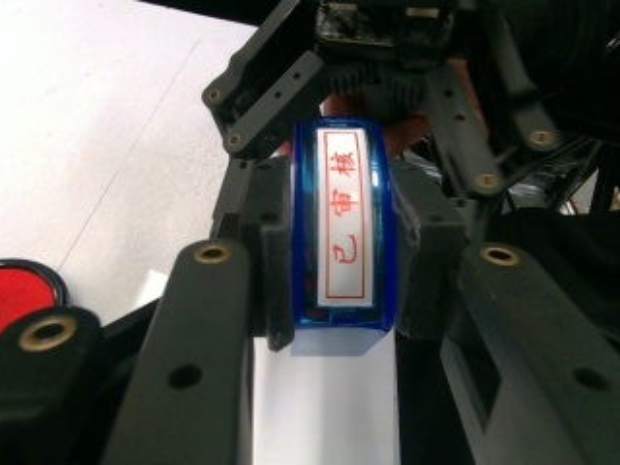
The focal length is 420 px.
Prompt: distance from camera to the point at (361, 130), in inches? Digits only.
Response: 4.5

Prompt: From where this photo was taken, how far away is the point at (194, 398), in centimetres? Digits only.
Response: 5.0

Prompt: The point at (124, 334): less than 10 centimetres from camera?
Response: yep

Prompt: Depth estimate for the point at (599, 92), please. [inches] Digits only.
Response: 12.5

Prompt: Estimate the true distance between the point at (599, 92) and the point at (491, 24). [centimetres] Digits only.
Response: 22.4

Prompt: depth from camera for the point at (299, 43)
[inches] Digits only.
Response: 6.7

